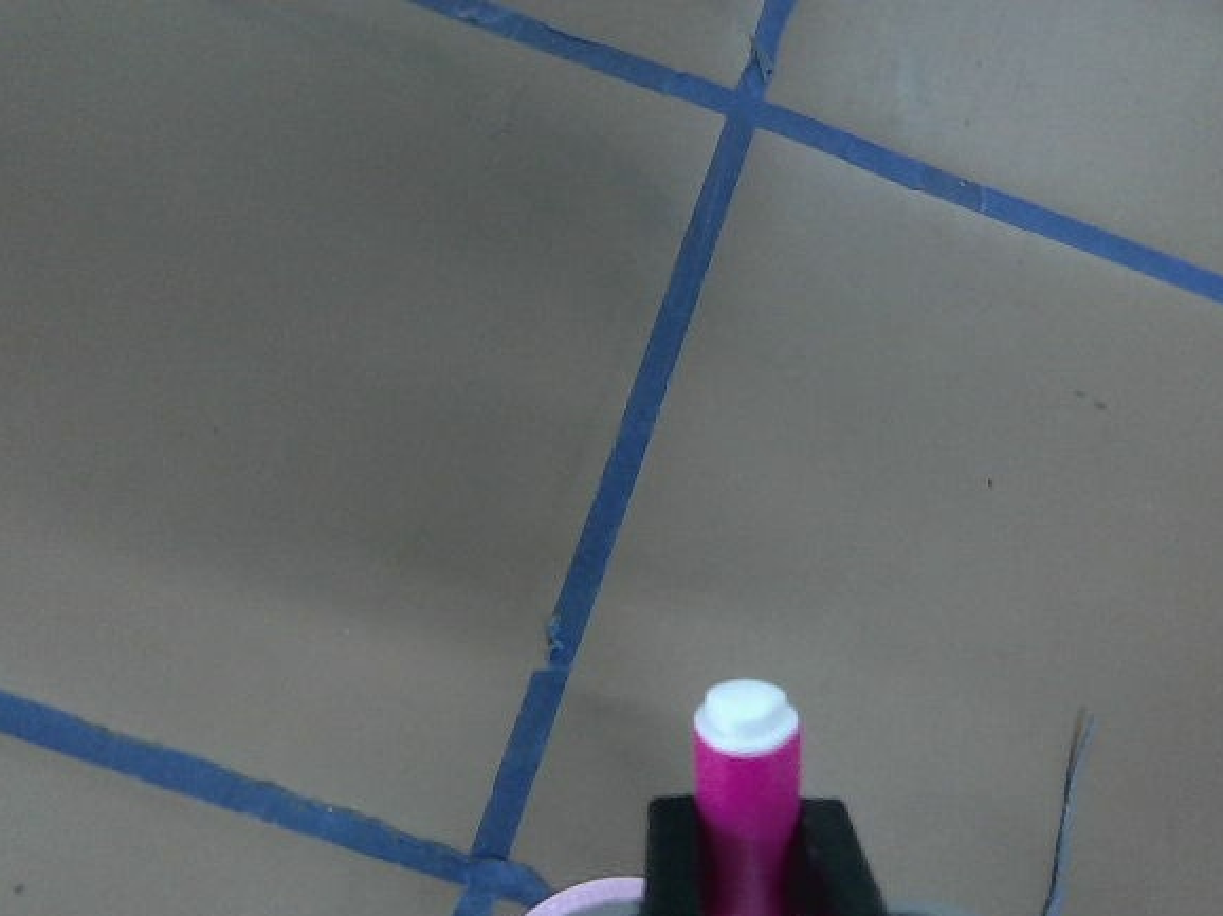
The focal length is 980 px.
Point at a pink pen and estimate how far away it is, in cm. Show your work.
Position in the image: (747, 730)
Opposite edges: (705, 847), (788, 847)
Span in pixels = 788 - 705 = 83 px
Physical span: about 1.2 cm
Depth = focal length * physical span / span in pixels = 980 * 1.2 / 83 = 14.2 cm
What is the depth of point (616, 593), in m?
0.28
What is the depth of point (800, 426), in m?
0.30
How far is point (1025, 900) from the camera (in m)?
0.28
